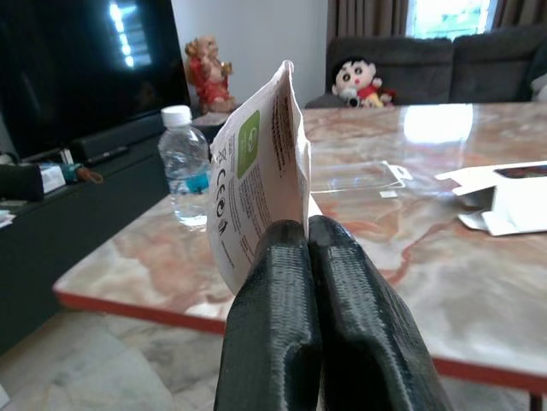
- If the camera image is displayed rotated a half-turn, which side, right or left, would the thin white printed paper wrapper be on relative to the white cap seen at (175, 116)?
1: right
2: left
- 2
- Suppose a tracker confused the two and placed the thin white printed paper wrapper at the white cap seen at (175, 116)'s location. In the image, is its error toward the right or left?
1: left
2: right
- 1
- With a gradient filter shading the upper part of the frame, which of the white cap seen at (175, 116) or the thin white printed paper wrapper receives heavier shading?
1: the white cap
2: the thin white printed paper wrapper
- 1
- Would the thin white printed paper wrapper need a longer hook than the white cap seen at (175, 116) to pull it in to the camera?
1: no
2: yes
- 1
